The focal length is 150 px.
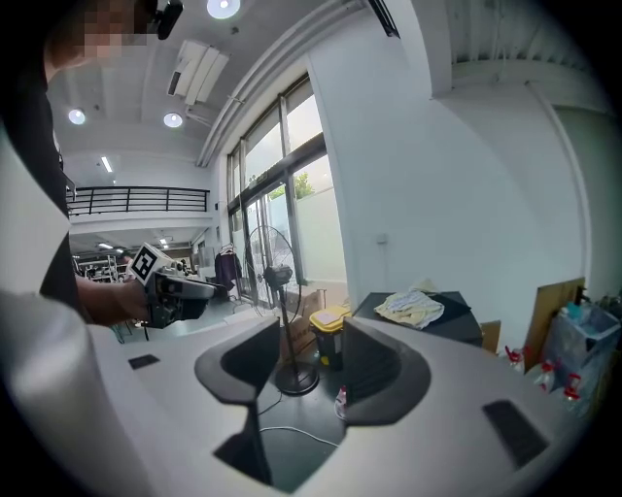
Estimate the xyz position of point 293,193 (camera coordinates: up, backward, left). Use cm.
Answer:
(84.9, -228.1, 28.2)

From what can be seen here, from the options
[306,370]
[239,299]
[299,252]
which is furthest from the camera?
[239,299]

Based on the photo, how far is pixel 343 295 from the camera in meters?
1.866

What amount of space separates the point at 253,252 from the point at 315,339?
2219mm

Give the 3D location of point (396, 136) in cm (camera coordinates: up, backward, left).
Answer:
(95.6, -98.9, -74.4)

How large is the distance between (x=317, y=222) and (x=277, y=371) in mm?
1866

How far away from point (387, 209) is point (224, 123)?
4.316 metres

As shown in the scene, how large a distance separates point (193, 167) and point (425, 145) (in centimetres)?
626.9

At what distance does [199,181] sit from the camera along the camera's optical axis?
4.179m

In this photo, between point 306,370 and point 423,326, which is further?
point 306,370

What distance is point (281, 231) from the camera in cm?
252.9

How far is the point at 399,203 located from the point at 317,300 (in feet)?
4.515

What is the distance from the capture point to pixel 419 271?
0.995 metres

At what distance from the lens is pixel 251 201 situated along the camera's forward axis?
316.8 cm

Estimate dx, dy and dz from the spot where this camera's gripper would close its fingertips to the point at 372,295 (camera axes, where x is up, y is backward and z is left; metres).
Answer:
(-0.297, -0.853, -0.446)

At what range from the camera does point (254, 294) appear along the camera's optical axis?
125.58 inches

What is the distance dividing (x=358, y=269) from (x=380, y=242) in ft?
1.090

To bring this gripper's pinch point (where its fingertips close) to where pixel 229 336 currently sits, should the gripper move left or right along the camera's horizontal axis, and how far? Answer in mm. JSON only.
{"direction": "left", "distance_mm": 32}

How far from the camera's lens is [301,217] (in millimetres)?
2245

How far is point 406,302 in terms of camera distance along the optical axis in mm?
624

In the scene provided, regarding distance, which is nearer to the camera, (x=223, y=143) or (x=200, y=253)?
(x=223, y=143)

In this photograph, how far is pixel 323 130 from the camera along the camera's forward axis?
4.706 feet

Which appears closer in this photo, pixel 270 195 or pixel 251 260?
pixel 270 195

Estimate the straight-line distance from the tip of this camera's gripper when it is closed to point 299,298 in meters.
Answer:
1.606

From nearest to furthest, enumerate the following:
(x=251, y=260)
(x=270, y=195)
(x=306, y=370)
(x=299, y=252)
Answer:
(x=306, y=370), (x=299, y=252), (x=270, y=195), (x=251, y=260)

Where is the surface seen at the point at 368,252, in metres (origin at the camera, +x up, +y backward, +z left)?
(-0.061, -1.268, -0.526)

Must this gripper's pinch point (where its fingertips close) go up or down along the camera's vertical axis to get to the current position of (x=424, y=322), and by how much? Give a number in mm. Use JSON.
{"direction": "down", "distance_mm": 267}
